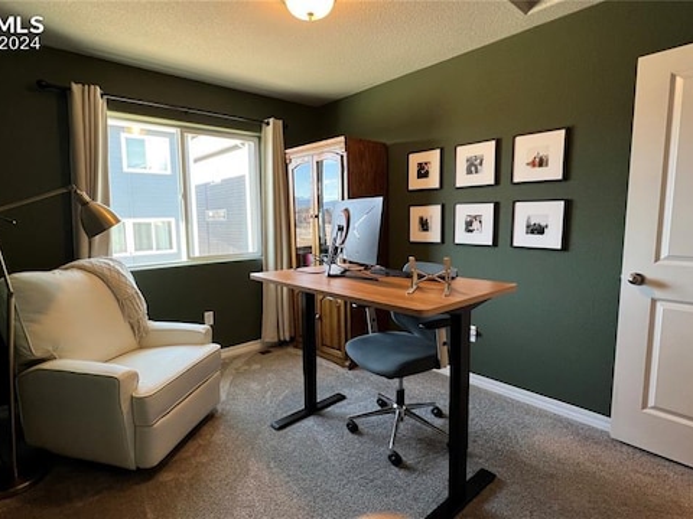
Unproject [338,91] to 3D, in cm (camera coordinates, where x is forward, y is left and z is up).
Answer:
(355, 8, 151)

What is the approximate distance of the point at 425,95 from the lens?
121 inches

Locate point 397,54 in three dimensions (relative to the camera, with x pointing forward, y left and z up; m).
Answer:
(2.76, -0.35, 1.43)

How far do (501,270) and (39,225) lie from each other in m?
3.11

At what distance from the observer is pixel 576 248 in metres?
2.40

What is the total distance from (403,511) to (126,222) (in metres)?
2.66

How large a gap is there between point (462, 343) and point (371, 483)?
2.63ft

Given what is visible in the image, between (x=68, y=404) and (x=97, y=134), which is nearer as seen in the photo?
(x=68, y=404)

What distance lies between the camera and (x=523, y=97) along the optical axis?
2560mm

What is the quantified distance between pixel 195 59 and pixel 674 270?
3089mm

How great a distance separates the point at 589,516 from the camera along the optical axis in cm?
167

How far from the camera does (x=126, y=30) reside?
227 cm

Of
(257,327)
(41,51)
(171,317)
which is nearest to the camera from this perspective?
(41,51)

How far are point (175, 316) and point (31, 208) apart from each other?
124 centimetres

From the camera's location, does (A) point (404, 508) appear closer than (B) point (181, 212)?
Yes

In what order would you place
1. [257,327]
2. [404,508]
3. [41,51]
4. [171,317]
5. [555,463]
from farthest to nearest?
[257,327] > [171,317] > [41,51] > [555,463] > [404,508]

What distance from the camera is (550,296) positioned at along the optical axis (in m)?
2.53

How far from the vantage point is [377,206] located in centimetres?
193

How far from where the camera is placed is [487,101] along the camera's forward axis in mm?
2732

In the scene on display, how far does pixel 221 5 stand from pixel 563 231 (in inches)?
90.3

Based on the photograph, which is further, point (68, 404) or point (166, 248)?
point (166, 248)

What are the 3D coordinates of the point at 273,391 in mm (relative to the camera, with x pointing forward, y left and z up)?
(2773, 524, -937)

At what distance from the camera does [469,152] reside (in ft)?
9.28
